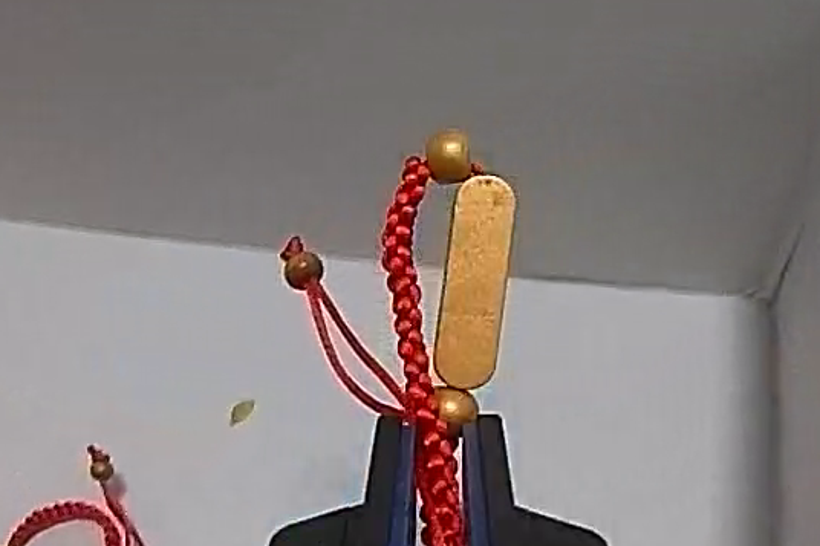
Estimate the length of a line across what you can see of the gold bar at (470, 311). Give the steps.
True size ~ 3.0 cm
Edge pixels: (461, 388), (489, 174)
Size in pixels = sqrt((489 - 461)**2 + (388 - 174)**2) = 216 px
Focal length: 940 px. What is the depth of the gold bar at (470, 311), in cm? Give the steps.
Depth = focal length * true size / size in pixels = 940 * 3.0 / 216 = 13.1 cm
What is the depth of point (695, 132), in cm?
22.9
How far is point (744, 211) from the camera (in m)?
0.25
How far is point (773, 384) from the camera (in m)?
0.26
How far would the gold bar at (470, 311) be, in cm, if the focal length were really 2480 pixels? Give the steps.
Depth = focal length * true size / size in pixels = 2480 * 3.0 / 216 = 34.4 cm
